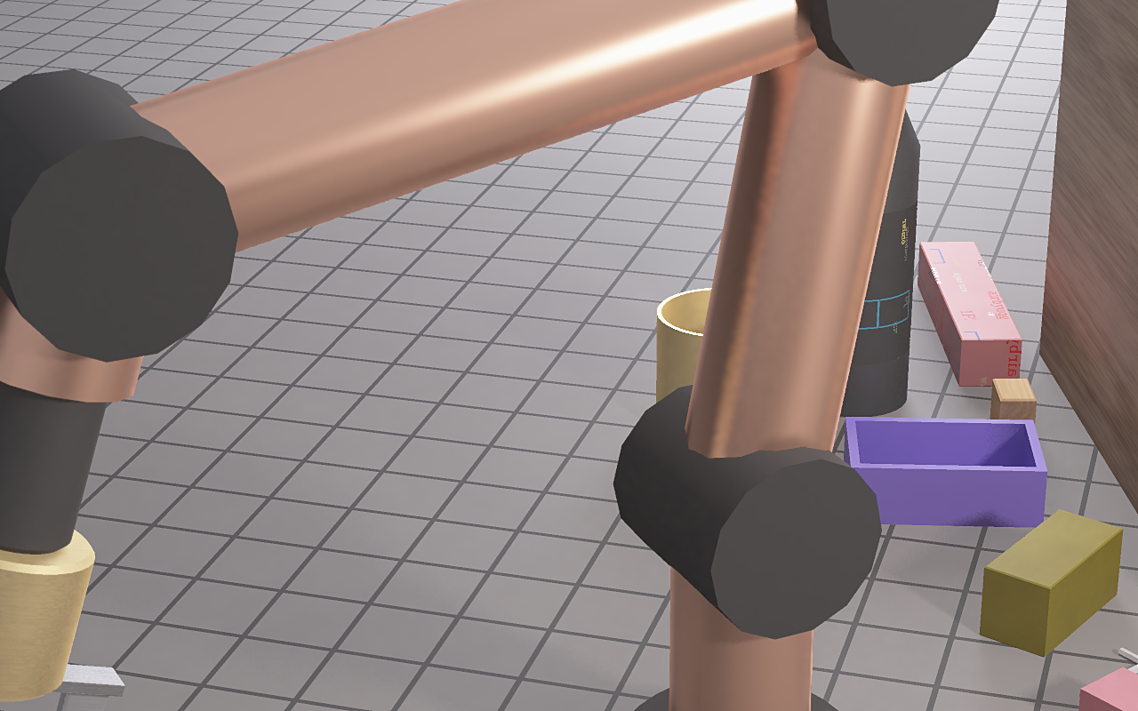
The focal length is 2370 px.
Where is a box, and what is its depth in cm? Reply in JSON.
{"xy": [1050, 582], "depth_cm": 133.5}
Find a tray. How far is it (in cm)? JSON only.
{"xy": [950, 470], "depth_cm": 148.2}
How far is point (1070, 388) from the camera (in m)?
1.661
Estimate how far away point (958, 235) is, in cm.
197.3
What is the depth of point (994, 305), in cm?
173.5
